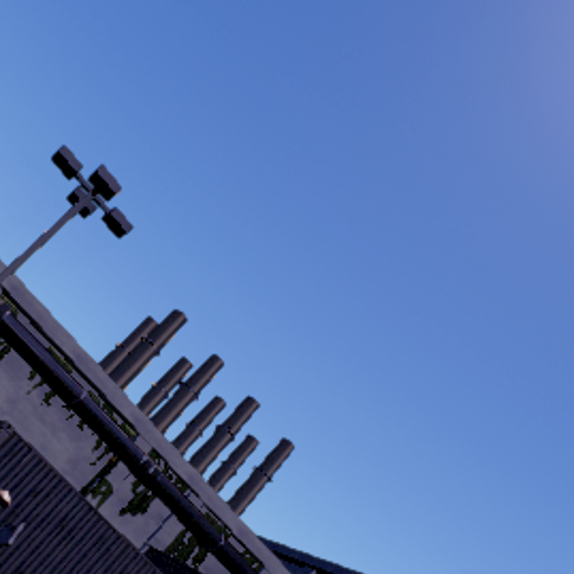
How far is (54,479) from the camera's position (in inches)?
476

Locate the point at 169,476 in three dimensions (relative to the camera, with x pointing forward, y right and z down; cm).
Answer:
(3168, -566, 926)

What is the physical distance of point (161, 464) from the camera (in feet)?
104

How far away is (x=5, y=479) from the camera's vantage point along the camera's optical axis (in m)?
11.6

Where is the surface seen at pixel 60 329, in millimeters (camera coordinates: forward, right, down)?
(29126, -9975, 1908)

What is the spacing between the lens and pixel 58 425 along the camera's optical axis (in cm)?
2935

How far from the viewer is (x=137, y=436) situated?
30983mm

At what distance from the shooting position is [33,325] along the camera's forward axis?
29.4 metres

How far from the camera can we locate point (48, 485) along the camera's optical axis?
11996 millimetres

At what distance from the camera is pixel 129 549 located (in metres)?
12.7

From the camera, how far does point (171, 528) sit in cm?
3124
